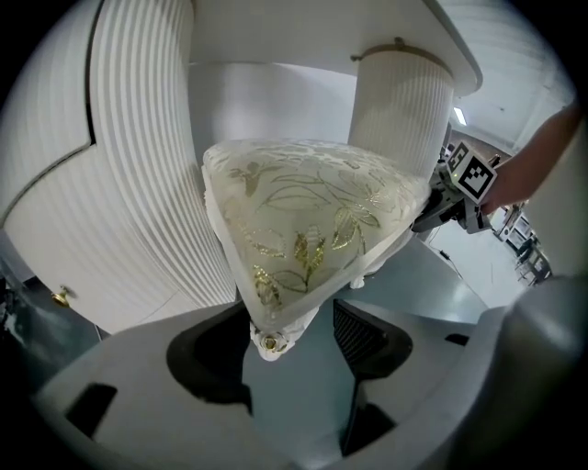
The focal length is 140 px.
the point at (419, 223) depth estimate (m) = 0.228
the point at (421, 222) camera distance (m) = 0.226
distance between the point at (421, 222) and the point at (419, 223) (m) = 0.005
